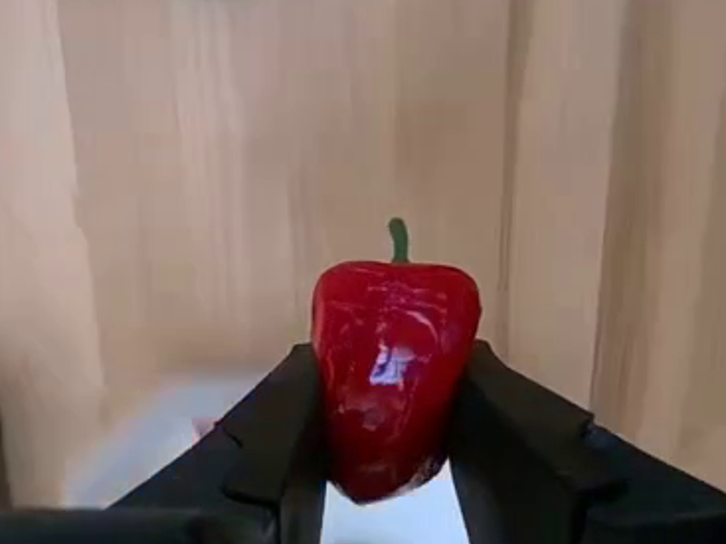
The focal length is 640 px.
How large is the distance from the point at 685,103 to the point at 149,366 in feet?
0.881

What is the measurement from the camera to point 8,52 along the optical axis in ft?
0.849

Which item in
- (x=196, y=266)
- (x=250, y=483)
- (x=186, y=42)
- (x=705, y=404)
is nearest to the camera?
(x=250, y=483)

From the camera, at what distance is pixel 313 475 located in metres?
0.082

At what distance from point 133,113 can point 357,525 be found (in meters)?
0.226

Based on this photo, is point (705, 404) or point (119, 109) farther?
point (705, 404)

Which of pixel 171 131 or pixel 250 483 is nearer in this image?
pixel 250 483

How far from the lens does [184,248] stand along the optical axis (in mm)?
285

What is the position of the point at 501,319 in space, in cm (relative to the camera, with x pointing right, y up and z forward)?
(6.4, -2.2, 30.5)

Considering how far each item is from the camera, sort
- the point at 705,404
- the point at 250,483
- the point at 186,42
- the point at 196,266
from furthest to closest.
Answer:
the point at 705,404 > the point at 196,266 > the point at 186,42 > the point at 250,483

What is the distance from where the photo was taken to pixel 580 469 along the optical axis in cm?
6.5

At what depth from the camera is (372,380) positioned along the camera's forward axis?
0.280 feet

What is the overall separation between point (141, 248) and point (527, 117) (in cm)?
18.0

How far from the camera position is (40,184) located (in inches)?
10.76

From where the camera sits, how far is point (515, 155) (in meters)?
0.286

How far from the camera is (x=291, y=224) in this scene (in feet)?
0.939

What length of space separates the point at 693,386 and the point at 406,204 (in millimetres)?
169

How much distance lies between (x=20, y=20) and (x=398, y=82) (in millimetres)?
159

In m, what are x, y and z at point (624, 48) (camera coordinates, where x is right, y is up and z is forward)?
(0.110, 0.095, 0.278)

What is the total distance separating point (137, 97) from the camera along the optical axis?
26.8cm

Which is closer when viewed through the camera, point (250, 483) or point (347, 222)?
point (250, 483)

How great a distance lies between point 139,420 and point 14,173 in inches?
5.03

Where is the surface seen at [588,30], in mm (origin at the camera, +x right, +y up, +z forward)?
(94, 101, 275)
